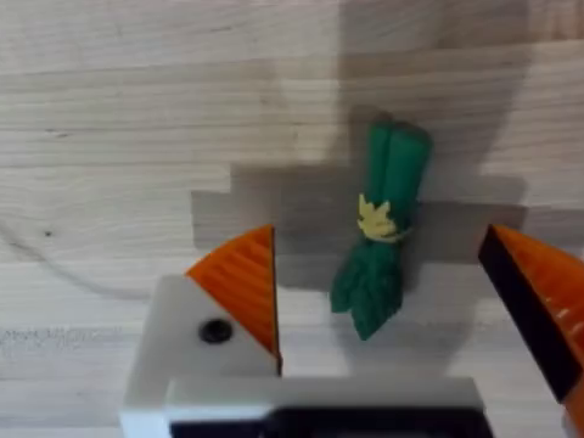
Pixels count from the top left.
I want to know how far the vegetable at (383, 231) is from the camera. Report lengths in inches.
7.1 in.
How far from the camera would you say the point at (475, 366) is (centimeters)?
25.1 cm.
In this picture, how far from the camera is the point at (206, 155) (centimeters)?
19.0 cm.
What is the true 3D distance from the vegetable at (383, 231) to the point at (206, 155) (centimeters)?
8.2 cm.
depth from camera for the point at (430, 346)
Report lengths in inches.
9.6 in.
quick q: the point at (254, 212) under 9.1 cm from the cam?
No.
